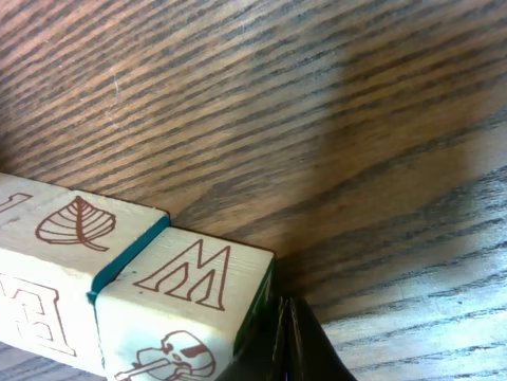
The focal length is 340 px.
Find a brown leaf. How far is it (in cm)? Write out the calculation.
Location: (79, 222)
Endpoints: (46, 217), (114, 227)
Size in pixels = √((114 - 46)² + (227 - 217)²) = 69 px
Real size ≈ 1.7 cm
Depth = focal length × real size / size in pixels = 340 × 1.7 / 69 = 8.4 cm
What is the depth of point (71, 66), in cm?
8.1
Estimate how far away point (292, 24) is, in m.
0.066
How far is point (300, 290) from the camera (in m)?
0.093
